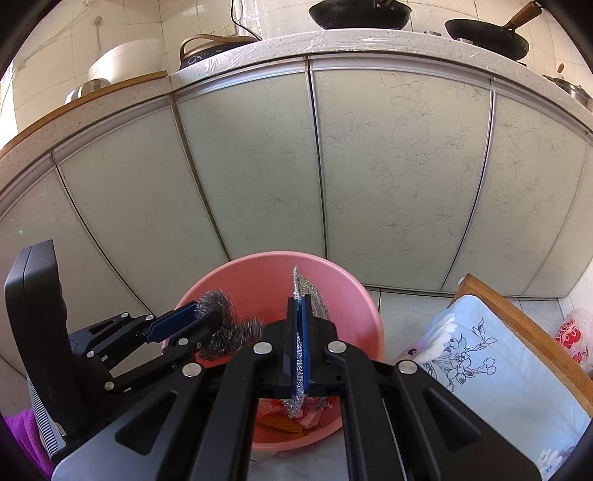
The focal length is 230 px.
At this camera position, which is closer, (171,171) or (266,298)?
(266,298)

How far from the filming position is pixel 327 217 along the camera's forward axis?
1.998 feet

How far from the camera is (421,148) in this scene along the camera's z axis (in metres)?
0.406

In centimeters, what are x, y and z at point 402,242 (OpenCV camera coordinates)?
(29.2, -0.7, 58.4)

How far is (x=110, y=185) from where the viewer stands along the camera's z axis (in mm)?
363

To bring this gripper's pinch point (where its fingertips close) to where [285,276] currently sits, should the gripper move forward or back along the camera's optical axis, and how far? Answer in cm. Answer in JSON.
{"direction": "forward", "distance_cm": 16.9}

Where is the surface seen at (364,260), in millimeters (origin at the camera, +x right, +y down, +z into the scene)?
(206, 49, 672)

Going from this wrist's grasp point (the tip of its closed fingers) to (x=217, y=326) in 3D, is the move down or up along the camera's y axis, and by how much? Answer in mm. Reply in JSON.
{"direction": "down", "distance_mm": 32}

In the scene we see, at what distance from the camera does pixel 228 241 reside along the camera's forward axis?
79.7cm

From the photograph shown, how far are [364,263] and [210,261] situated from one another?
51.6cm

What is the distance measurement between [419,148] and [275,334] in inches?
19.05

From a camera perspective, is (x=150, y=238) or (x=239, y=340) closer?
(x=239, y=340)

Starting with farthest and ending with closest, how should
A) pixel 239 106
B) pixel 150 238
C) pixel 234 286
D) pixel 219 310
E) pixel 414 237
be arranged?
pixel 414 237
pixel 150 238
pixel 239 106
pixel 234 286
pixel 219 310

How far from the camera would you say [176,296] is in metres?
0.605

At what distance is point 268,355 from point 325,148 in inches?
19.12

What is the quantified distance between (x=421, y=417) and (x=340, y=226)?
1.927 ft

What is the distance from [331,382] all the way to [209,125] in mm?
620

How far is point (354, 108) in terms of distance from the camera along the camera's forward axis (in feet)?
1.308

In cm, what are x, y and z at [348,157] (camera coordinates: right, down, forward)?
(11.7, -19.7, 47.8)

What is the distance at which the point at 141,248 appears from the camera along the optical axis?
1.553ft

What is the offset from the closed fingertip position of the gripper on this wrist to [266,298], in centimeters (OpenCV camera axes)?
(-4.6, 4.3, 19.6)

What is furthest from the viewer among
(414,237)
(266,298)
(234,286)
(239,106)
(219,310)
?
(414,237)

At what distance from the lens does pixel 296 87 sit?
0.400 metres

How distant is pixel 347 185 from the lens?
1.734ft

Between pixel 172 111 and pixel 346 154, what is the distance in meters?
0.480

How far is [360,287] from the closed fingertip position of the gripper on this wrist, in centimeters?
11.6

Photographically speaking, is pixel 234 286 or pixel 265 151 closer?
pixel 234 286
